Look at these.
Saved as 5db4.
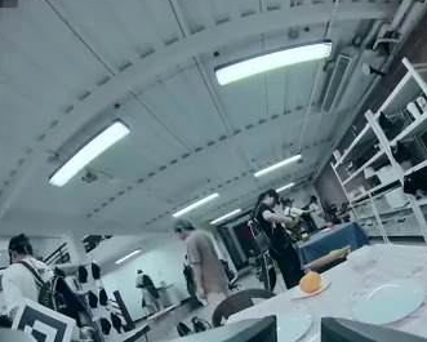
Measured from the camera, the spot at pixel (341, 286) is 0.41 m away.
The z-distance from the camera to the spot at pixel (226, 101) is 2.84 m.
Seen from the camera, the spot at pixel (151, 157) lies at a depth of 3.44 m.
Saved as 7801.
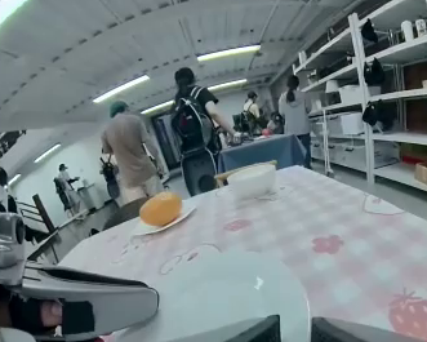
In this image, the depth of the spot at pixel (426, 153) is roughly 1.34 m.
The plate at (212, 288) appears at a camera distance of 0.14 m.
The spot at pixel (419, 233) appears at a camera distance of 0.11 m.
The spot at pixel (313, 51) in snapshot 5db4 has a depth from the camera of 1.78 m.
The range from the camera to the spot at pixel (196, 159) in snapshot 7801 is 1.76 m.
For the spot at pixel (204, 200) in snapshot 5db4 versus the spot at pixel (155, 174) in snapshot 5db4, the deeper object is the spot at pixel (204, 200) in snapshot 5db4.
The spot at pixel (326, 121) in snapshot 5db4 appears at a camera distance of 3.89 m.
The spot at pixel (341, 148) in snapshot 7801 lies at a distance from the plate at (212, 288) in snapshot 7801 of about 2.79 m.
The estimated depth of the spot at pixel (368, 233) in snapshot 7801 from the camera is 0.15 m.
